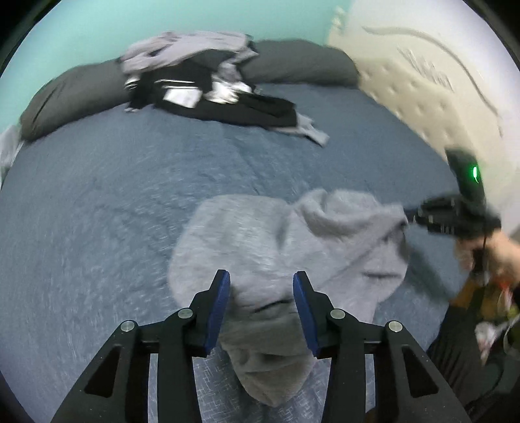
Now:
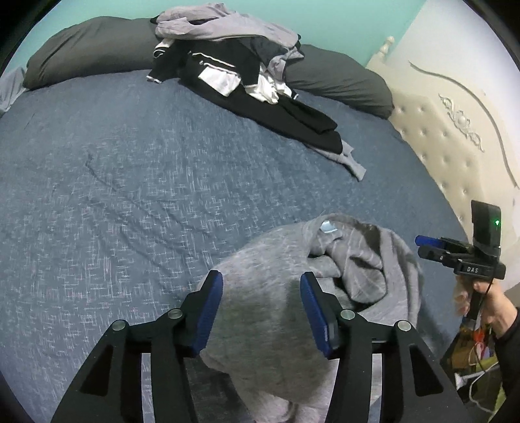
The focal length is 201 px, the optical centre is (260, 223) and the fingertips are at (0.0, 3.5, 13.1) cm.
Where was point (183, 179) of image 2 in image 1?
[164, 177]
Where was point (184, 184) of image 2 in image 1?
[166, 180]
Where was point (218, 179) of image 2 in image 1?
[190, 170]
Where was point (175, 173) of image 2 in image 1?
[158, 174]
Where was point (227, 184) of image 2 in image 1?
[197, 172]
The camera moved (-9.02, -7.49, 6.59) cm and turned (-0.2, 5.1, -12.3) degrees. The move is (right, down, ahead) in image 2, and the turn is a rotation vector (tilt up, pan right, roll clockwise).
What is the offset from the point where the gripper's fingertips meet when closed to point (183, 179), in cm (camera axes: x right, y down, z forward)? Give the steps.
In image 1: (164, 177)
Lens distortion: too large to triangulate
Depth by eye ≈ 30.0 cm
Right of the camera ≈ -12.4 cm
Down from the camera ≈ -6.9 cm
From the fingertips = (right, down, depth) - fingertips = (-12.4, -6.9, 30.0) - (0.0, 3.5, 13.1) = (-12.4, -10.4, 16.9) cm
Would closing now pinch that exact spot? no
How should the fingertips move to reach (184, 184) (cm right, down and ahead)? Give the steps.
In image 1: (166, 180)
Lens distortion: too large to triangulate
Depth by eye ≈ 29.6 cm
Right of the camera ≈ -12.0 cm
Down from the camera ≈ -6.0 cm
From the fingertips = (right, down, depth) - fingertips = (-12.0, -6.0, 29.6) - (0.0, 3.5, 13.1) = (-12.0, -9.5, 16.5) cm
Would closing now pinch that exact spot? no
